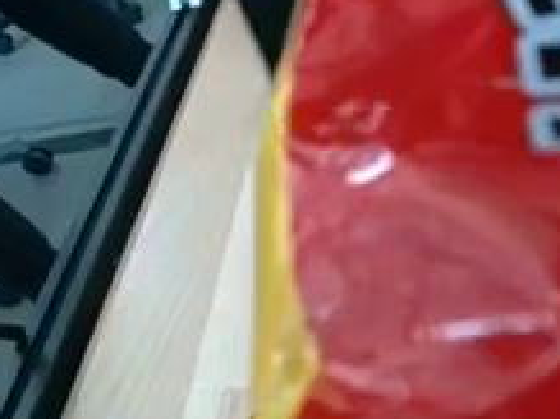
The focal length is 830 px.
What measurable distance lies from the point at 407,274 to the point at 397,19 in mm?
23

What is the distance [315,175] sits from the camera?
0.06 metres

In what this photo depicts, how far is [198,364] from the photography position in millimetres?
299

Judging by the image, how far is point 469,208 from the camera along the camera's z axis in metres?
0.06

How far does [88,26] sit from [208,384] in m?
1.52

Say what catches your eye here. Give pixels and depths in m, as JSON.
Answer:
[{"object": "red packet", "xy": [512, 412], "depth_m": 0.051}]

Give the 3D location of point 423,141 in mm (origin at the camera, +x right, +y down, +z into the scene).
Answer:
(11, -5, 61)

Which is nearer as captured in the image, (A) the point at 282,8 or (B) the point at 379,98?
(B) the point at 379,98

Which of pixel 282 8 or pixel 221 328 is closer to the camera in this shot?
pixel 282 8

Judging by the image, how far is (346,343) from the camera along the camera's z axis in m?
0.06

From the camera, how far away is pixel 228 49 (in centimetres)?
44.8

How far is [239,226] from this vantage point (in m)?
0.34

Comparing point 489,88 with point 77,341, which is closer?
point 489,88

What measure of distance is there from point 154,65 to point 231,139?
0.09 meters

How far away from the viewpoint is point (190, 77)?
1.455 feet

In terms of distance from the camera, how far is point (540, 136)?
0.06 metres

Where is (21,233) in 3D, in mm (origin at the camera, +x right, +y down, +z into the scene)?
(-381, 35, 1345)
